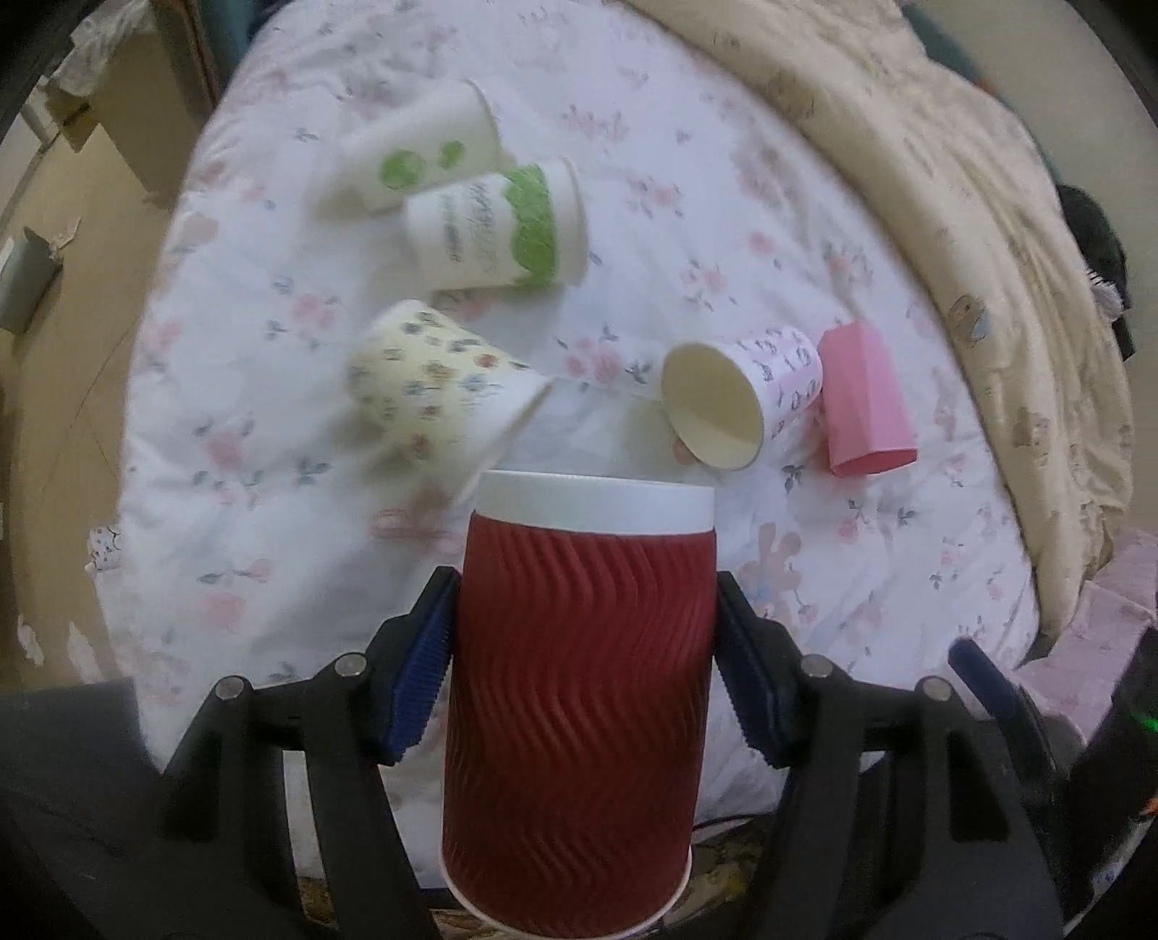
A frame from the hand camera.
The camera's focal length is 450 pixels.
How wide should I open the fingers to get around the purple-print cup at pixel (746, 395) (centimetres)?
5.7cm.

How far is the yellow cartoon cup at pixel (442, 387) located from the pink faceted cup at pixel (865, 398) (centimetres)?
24.3cm.

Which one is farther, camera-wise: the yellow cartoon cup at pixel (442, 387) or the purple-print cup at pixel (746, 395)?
The purple-print cup.

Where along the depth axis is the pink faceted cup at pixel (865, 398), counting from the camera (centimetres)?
23.7cm.

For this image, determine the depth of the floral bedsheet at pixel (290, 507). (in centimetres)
18.4cm.

